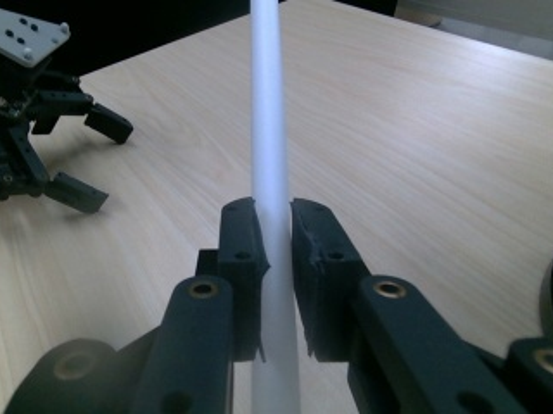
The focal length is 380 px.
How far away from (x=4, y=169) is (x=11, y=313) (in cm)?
9.4

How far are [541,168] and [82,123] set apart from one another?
16.46 inches

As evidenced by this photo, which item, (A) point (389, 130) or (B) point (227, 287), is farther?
(A) point (389, 130)

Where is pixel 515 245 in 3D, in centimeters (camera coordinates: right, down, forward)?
(15.0, 2.4, 25.1)

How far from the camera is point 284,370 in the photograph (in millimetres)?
90

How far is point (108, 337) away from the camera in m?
0.213

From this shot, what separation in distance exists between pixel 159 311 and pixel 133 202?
0.347ft

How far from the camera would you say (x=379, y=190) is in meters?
0.291

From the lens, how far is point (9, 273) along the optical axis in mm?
247

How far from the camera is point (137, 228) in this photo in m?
0.274

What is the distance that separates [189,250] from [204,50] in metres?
0.333

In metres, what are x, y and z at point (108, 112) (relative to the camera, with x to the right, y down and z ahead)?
(-0.154, -0.086, 0.329)

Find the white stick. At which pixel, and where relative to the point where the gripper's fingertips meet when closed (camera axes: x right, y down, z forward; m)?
[268, 164], offset (0.000, -0.020, 0.012)

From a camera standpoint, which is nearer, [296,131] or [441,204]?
[441,204]

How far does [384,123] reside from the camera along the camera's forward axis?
0.353m

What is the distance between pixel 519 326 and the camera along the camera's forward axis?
0.214 meters

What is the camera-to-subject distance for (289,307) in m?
0.096

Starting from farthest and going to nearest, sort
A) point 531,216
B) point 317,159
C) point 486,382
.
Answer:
1. point 317,159
2. point 531,216
3. point 486,382
